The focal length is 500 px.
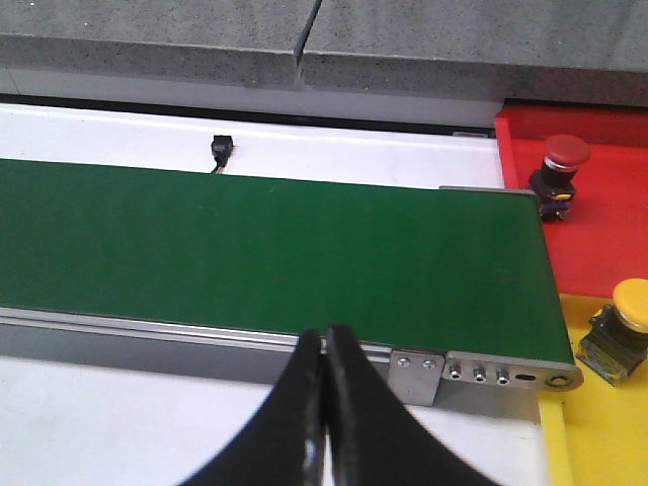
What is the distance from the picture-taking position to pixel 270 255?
362 mm

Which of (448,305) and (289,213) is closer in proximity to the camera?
(448,305)

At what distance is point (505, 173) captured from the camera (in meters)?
0.479

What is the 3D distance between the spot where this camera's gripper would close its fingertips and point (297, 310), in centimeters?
21.5

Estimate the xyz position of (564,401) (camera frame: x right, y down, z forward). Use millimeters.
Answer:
(171, 120, 353)

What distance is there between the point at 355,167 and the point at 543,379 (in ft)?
0.978

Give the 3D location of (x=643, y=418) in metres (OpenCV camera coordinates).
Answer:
(0.220, 0.128, 0.343)

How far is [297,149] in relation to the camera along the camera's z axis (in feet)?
1.835

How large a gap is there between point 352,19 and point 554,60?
0.217 metres

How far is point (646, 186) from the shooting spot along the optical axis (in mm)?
501

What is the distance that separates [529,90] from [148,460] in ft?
1.545

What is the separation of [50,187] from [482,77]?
1.361 ft

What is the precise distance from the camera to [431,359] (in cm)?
30.8

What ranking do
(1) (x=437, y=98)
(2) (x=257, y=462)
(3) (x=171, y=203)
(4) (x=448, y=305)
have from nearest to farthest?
(2) (x=257, y=462), (4) (x=448, y=305), (3) (x=171, y=203), (1) (x=437, y=98)

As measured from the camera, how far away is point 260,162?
546mm

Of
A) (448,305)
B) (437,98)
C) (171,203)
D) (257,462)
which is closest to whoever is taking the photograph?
(257,462)

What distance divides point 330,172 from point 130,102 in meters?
0.274

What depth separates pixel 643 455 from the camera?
1.071 feet

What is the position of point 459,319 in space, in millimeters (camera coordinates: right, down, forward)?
(89, 57, 321)

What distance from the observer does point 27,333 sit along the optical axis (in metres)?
0.356

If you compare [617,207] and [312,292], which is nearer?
[312,292]

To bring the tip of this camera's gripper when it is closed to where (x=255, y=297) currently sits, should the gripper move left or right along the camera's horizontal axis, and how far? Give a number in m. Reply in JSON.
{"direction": "left", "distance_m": 0.047}

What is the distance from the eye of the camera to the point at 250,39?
0.534 m

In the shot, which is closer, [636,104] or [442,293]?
[442,293]

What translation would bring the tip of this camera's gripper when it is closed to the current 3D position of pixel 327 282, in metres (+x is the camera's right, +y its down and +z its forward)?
(0.002, 0.004, 0.228)

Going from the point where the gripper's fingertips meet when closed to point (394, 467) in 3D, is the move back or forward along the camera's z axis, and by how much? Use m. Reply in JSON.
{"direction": "back", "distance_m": 0.054}

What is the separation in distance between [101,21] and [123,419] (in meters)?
0.444
